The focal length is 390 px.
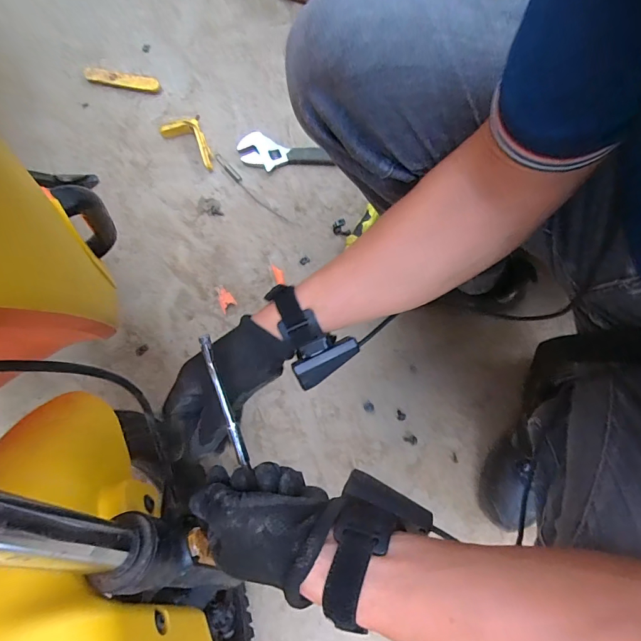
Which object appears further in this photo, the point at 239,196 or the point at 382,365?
the point at 239,196

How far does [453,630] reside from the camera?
0.664ft

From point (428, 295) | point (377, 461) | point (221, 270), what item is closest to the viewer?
point (428, 295)

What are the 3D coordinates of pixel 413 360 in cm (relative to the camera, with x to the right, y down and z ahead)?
(15.2, 6.6, 64.2)

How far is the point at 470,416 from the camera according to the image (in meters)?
0.633

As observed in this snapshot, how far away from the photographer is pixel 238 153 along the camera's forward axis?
2.383ft

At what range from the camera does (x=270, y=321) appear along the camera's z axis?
1.167ft

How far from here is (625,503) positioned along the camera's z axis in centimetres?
26.7

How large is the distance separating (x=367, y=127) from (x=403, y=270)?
0.118 metres

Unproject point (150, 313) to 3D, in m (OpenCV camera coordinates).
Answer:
(-0.289, -0.011, 0.666)

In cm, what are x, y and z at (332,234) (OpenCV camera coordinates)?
(2.1, -15.1, 69.0)

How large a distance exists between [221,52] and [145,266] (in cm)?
47.3

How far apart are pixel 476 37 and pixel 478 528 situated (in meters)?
0.606

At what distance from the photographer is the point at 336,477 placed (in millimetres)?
608

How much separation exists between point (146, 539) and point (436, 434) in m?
0.485

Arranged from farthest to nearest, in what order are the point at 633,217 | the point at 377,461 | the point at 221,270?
the point at 221,270 > the point at 377,461 > the point at 633,217

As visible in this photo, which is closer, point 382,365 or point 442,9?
point 442,9

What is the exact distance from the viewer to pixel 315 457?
24.04 inches

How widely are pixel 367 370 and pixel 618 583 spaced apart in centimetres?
44.7

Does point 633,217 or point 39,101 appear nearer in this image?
point 633,217

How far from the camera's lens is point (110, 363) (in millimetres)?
642

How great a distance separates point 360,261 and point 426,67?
5.84 inches

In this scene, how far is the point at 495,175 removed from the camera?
0.950ft
